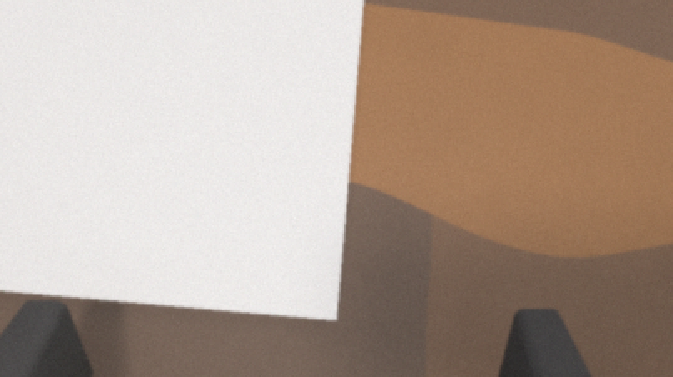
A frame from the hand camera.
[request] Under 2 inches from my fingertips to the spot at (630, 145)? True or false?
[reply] false
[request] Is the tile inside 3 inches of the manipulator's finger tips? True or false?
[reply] true
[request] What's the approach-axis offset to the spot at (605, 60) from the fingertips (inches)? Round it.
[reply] approx. 2 inches
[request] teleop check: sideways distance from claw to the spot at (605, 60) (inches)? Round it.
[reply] right by 3 inches
